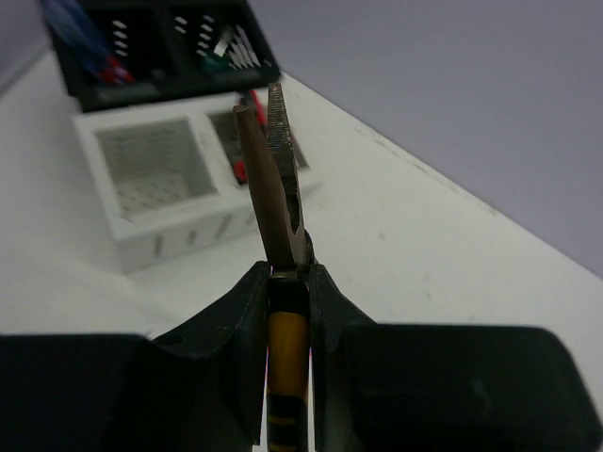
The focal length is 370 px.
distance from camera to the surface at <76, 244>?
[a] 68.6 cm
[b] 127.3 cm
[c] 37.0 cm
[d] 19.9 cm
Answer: c
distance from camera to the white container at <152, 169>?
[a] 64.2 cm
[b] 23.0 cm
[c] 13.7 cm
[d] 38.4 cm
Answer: d
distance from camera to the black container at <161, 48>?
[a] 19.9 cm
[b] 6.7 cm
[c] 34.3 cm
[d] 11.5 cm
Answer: c
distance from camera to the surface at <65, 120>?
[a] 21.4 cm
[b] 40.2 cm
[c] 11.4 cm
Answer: b
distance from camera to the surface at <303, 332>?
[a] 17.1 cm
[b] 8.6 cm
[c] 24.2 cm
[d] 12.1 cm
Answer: d
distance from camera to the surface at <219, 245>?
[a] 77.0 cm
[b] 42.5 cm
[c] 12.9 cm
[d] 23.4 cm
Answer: b
